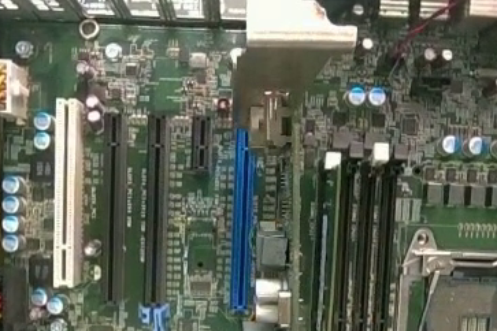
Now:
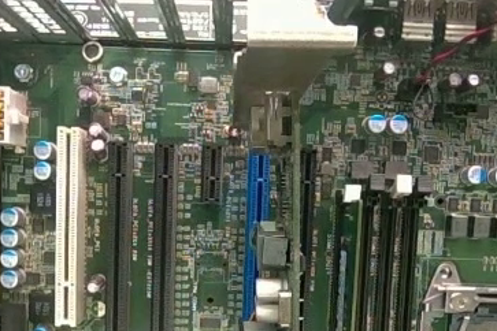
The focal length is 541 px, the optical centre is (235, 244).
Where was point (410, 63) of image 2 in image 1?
[388, 40]
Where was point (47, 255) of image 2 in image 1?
[46, 221]
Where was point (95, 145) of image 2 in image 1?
[91, 117]
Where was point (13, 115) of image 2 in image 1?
[14, 87]
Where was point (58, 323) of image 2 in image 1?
[56, 284]
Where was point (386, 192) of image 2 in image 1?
[365, 160]
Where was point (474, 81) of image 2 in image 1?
[448, 56]
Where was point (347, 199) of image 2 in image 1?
[327, 165]
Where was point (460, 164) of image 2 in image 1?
[436, 136]
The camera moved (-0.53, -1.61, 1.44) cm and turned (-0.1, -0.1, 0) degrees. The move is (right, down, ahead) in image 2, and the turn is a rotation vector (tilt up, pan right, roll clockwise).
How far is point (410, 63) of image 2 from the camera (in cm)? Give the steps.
Match in image 1: (388, 40)
Lens distortion: small
Without the rotation = (388, 40) rotated by (0.1, 0.1, 0) degrees = (389, 39)
Parallax in y = 39 − 63 = -24 px
Pixels from centre = 39 − 244 = -205 px
Depth = (focal length × move down − pixels from centre × move ahead) / parallax = (541 × (-1.61) − (-205) × 1.44) / (-24) = (-871.01 − (-295.2)) / (-24) = -575.81 / (-24) = 24.0 cm
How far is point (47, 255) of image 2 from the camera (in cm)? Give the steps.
Match in image 1: (46, 221)
Lens distortion: small
Without the rotation = (46, 221) rotated by (0.1, 0.1, 0) degrees = (47, 220)
Parallax in y = 220 − 255 = -35 px
Pixels from centre = 220 − 244 = -24 px
Depth = (focal length × move down − pixels from centre × move ahead) / parallax = (541 × (-1.61) − (-24) × 1.44) / (-35) = (-871.01 − (-34.56)) / (-35) = -836.45 / (-35) = 23.9 cm
